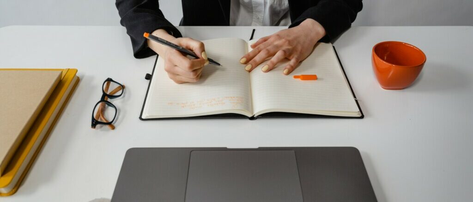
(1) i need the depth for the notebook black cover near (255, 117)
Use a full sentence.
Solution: The notebook black cover near (255, 117) lies at roughly 60.8 cm from the camera.
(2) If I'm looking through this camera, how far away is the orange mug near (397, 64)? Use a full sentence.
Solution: The orange mug near (397, 64) appears at a camera distance of 69.6 cm.
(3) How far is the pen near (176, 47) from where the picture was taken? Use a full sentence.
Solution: The pen near (176, 47) sits 64.0 cm from the camera.
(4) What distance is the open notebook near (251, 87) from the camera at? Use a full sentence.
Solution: The camera is separated from the open notebook near (251, 87) by 64.5 cm.
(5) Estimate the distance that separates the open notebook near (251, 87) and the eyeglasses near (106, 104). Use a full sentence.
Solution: Measured point to point, the open notebook near (251, 87) and the eyeglasses near (106, 104) are 25.5 cm apart.
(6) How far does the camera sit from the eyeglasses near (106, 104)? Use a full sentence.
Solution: The range from the camera to the eyeglasses near (106, 104) is 63.7 cm.
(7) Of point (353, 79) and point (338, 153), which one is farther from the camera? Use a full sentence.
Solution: In this photo, of point (338, 153) and point (353, 79), the more distant one is point (353, 79).
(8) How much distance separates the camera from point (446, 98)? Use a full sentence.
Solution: Judging by eye, point (446, 98) is 64.8 cm from the camera.
